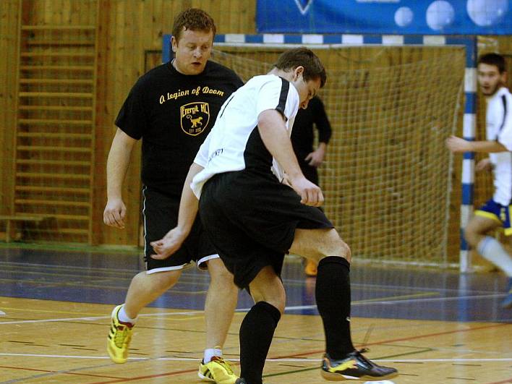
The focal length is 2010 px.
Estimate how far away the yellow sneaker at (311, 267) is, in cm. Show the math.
Opposite edges: (310, 259), (310, 277)
Actual size across the line of sight ≈ 17.6 cm
Apparent size = 277 - 259 = 18 px
Depth = focal length · actual size / apparent size = 2010 · 17.6 / 18 = 1965.3 cm
